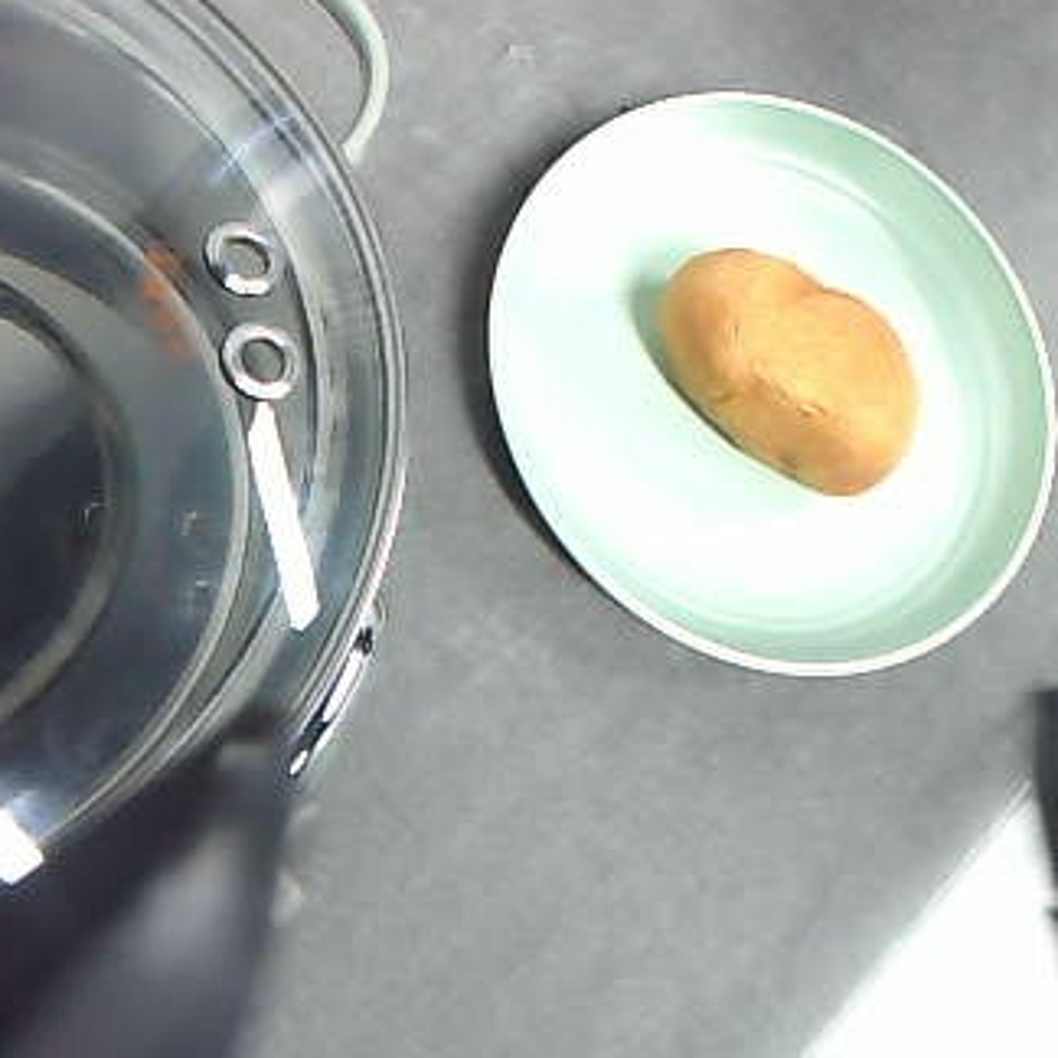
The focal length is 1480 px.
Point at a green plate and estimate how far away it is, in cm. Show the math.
Pixel: (759, 573)
Edges: (554, 167), (990, 603)
Span in the image = √((990 - 554)² + (603 - 167)²) = 617 px
True span ≈ 20.7 cm
Distance = focal length · true span / span in the image = 1480 · 20.7 / 617 = 49.7 cm
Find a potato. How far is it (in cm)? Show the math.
Pixel: (788, 364)
Edges: (661, 297), (909, 435)
Span in the image = √((909 - 661)² + (435 - 297)²) = 284 px
True span ≈ 9.4 cm
Distance = focal length · true span / span in the image = 1480 · 9.4 / 284 = 49.0 cm
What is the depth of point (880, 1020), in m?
0.449
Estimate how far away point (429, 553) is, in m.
0.454
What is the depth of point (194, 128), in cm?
33.8
